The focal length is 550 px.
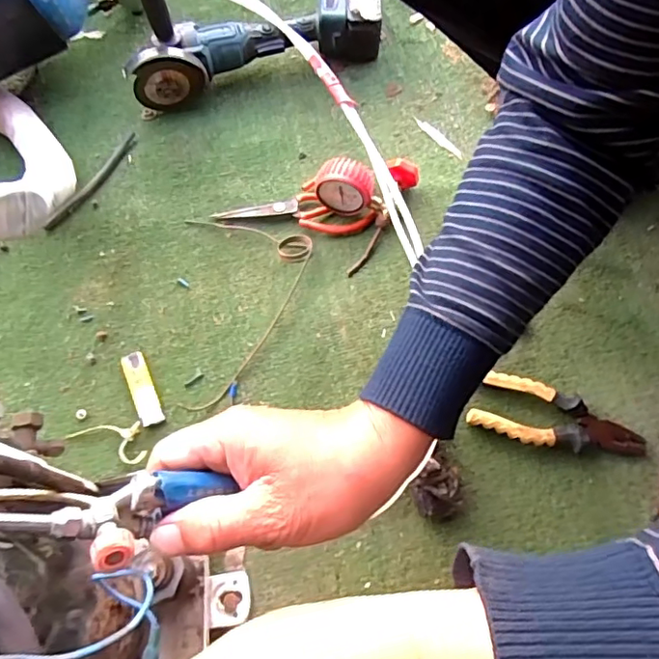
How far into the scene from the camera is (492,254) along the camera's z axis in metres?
0.31

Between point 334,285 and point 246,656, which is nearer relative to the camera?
point 246,656

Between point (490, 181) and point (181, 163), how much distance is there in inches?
19.51

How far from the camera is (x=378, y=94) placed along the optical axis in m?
0.77

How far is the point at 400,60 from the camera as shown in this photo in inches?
30.85

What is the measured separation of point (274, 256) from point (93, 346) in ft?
0.75

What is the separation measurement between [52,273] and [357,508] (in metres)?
0.54

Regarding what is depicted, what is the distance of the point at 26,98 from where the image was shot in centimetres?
79.5

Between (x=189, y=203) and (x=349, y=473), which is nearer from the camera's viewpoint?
(x=349, y=473)

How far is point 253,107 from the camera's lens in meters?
0.76

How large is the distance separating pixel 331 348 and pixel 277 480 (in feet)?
1.02

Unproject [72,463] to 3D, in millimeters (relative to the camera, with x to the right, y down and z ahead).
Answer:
(-263, 134, 594)

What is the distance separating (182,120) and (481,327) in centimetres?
59.1

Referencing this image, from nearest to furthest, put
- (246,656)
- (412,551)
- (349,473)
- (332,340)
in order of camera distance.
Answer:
(246,656) → (349,473) → (412,551) → (332,340)

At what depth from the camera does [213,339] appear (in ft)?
2.06

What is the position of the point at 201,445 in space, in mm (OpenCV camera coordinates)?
(-70, 61, 313)

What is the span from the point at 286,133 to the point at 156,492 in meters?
0.56

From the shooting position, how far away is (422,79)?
779 mm

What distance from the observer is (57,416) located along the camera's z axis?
613mm

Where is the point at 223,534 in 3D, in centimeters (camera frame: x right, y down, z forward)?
(-5.2, 9.8, 28.8)

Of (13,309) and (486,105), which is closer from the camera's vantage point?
(13,309)

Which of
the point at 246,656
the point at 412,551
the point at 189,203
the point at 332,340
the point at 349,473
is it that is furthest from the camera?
the point at 189,203

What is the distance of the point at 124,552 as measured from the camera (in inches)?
10.52
